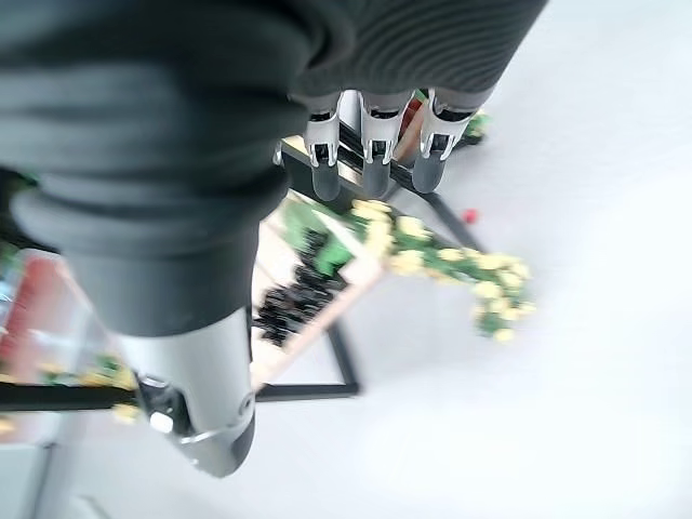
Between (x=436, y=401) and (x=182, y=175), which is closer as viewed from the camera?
(x=182, y=175)

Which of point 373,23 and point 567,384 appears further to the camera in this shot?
point 567,384

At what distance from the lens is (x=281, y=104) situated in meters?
0.056

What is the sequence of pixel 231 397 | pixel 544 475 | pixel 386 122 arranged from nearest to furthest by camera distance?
1. pixel 231 397
2. pixel 386 122
3. pixel 544 475

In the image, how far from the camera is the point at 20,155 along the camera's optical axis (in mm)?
50

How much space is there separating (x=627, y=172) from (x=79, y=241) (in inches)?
36.61

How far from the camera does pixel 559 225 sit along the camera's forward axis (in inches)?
29.32

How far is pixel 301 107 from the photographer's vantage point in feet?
0.199

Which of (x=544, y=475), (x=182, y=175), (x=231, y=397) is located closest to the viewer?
(x=182, y=175)

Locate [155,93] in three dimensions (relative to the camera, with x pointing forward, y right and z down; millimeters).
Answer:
(45, -23, -24)

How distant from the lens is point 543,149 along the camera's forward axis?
80.6 cm

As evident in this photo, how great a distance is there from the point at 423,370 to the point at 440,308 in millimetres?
158

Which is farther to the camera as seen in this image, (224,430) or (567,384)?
(567,384)

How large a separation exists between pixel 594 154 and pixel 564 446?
60.4 cm

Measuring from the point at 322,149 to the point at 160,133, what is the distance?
5.04 inches

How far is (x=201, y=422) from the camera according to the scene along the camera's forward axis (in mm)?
101

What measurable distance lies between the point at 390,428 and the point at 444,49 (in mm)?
900

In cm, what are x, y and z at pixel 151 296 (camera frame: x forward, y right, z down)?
(6.9, -3.6, 0.4)

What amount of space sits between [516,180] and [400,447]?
0.701m

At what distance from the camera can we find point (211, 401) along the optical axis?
9.6 centimetres

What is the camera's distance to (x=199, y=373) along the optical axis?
88 mm

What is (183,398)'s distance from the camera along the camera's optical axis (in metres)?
0.093

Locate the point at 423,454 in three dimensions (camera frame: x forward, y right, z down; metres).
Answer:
(0.790, 0.216, 0.412)
